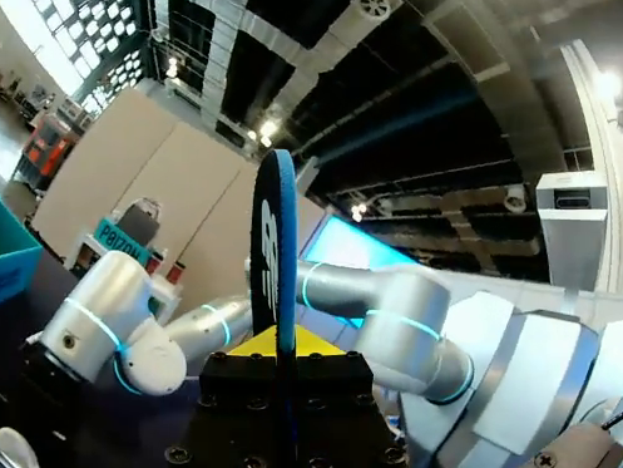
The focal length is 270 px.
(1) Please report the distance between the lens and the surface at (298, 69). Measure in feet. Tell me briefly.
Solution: 15.8 feet, roughly.
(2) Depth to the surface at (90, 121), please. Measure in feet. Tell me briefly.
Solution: Close to 8.6 feet.
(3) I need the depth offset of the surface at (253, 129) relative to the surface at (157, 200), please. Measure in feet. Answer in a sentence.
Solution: The surface at (253, 129) is farther by 18.4 feet.
